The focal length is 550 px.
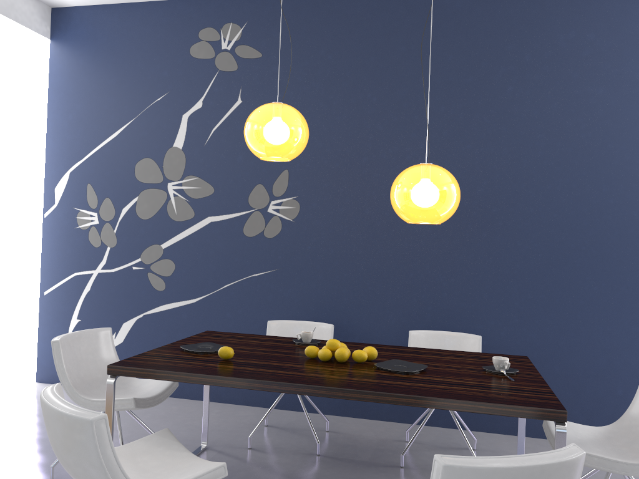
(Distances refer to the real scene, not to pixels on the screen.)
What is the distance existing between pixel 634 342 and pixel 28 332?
535 centimetres

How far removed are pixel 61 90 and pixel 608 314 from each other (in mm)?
5027

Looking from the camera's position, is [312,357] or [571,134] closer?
[312,357]

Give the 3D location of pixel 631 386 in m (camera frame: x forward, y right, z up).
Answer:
(4.01, 2.27, -1.07)

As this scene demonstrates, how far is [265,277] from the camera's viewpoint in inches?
183

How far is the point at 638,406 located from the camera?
286 centimetres

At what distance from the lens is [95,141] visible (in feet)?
16.6

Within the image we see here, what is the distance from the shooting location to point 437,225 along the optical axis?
434 cm

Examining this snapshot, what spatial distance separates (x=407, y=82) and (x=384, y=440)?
2742mm

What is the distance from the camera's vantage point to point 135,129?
195 inches

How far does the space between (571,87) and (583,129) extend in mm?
329

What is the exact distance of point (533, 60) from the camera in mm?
4198

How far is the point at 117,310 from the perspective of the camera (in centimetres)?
497

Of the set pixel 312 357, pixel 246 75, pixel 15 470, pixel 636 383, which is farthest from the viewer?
pixel 246 75

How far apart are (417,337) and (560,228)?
4.48 feet

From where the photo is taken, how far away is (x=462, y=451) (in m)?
3.83

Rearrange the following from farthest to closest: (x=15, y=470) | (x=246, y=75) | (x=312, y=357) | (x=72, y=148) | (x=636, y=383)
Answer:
(x=72, y=148) > (x=246, y=75) > (x=636, y=383) > (x=15, y=470) > (x=312, y=357)

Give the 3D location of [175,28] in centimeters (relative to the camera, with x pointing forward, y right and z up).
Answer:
(488, -127, 186)

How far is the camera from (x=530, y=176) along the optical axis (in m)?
4.19

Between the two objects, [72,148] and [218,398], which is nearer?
[218,398]

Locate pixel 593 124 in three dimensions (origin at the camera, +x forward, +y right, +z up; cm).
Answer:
(410, 203, 85)

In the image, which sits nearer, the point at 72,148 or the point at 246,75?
the point at 246,75

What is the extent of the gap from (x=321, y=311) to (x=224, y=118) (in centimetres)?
185
